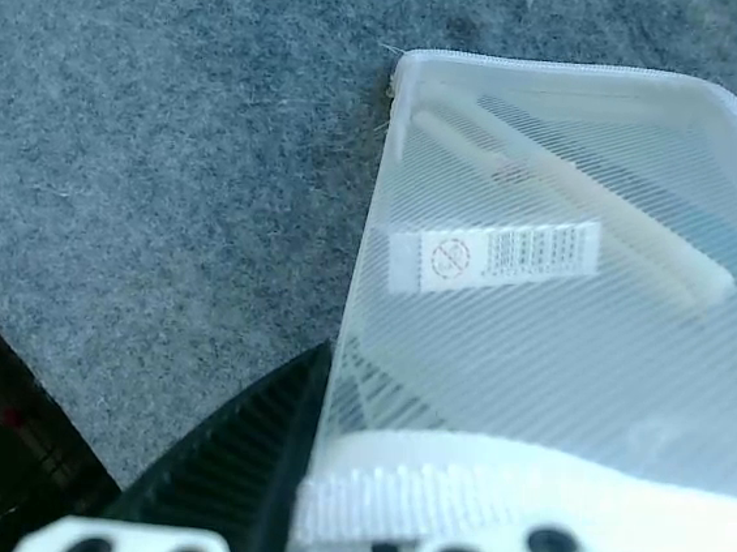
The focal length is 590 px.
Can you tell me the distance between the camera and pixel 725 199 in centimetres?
23.1

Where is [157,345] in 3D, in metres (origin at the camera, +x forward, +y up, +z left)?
(0.252, -0.030, 0.091)

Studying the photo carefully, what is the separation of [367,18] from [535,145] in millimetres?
84

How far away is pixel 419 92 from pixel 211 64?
8.5 centimetres

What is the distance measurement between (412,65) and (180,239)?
0.390 feet

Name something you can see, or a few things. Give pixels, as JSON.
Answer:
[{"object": "small label", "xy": [496, 256]}, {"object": "pale stick", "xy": [561, 212]}, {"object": "translucent striped pouch", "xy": [561, 355]}]

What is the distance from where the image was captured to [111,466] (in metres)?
0.256

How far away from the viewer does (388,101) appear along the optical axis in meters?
0.241

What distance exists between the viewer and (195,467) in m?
0.096

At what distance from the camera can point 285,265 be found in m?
0.248

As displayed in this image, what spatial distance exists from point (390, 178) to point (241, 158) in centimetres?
6.3

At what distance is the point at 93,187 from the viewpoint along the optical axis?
245mm

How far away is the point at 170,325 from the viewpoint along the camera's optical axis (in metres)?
0.251

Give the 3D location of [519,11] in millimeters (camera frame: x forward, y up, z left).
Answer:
(237, 105, -60)

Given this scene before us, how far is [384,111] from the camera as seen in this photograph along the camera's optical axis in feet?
0.791
